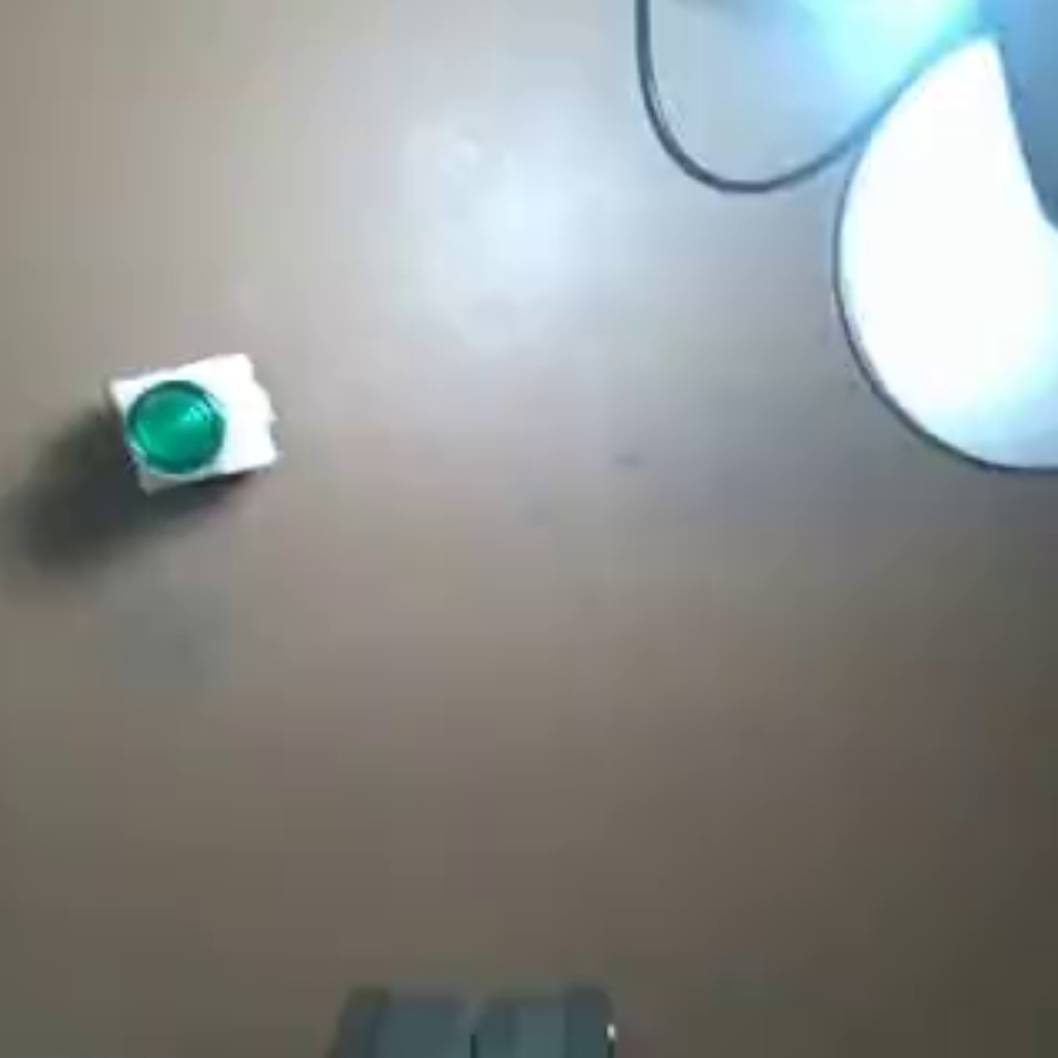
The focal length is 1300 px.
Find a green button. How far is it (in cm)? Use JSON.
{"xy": [175, 418], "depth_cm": 31.7}
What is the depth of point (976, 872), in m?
0.47
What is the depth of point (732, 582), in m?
0.43
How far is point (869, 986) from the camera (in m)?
0.47
